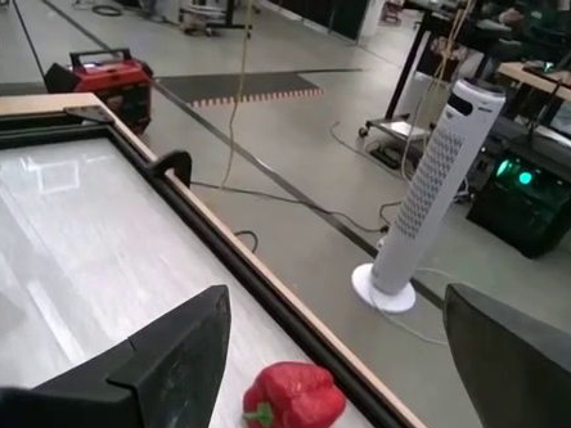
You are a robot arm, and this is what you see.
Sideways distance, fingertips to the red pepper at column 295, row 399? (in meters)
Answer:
Left 0.014 meters.
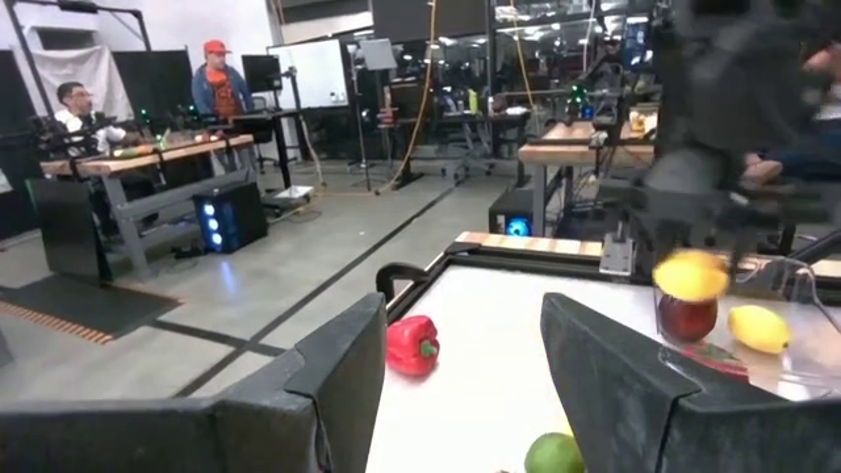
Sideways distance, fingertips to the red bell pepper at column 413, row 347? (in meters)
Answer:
Left 0.026 meters.
